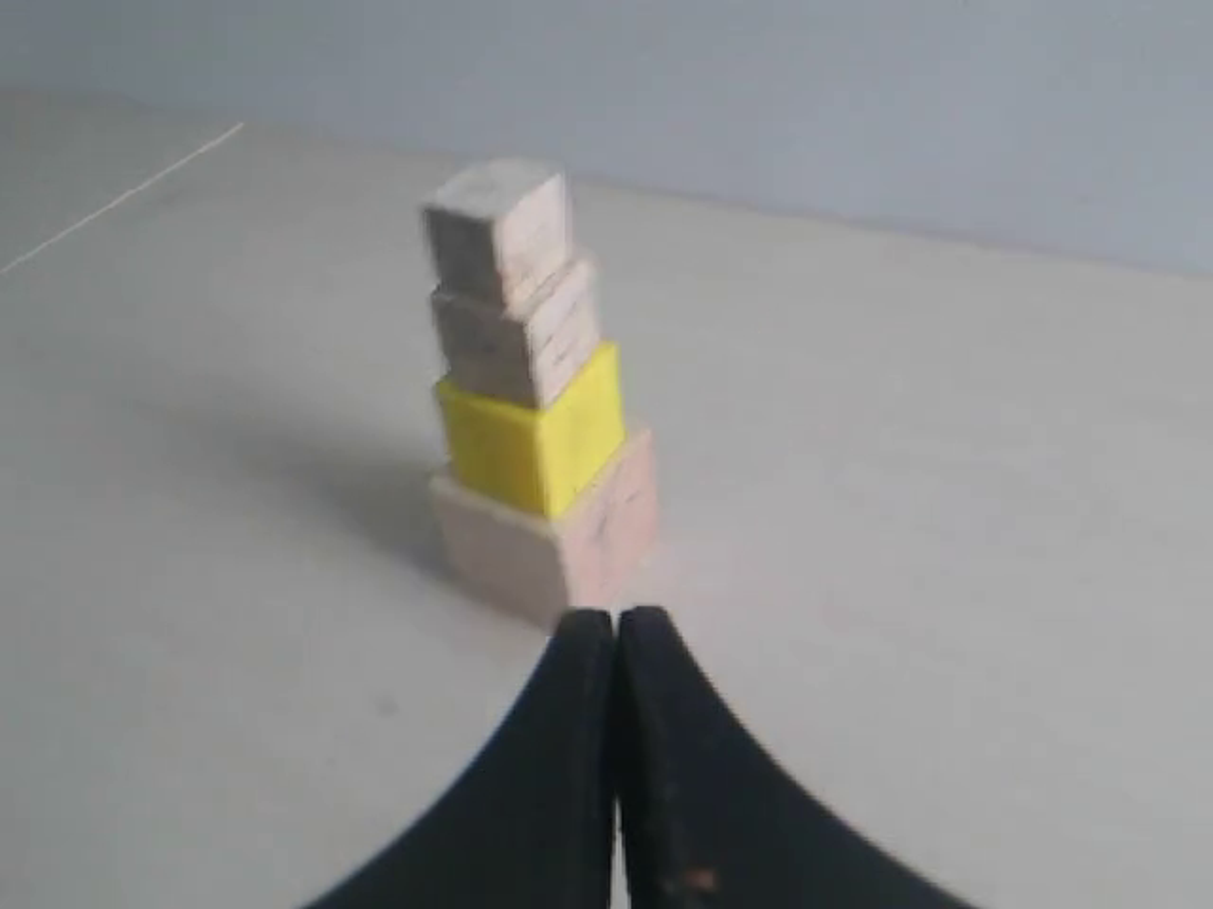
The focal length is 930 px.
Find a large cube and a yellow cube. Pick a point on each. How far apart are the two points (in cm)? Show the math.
Large cube: at (537, 567), depth ≈ 44.6 cm
Yellow cube: at (527, 459), depth ≈ 40.4 cm
Offset in the image plane ≈ 5.3 cm
Depth offset = 44.6 - 40.4 = 4.2 cm
Distance = sqrt(offset in the image plane^2 + depth offset^2) = sqrt(5.3^2 + 4.2^2) = 6.8 cm
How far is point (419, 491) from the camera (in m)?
0.572
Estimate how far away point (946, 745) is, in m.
0.409
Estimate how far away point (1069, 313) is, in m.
0.608
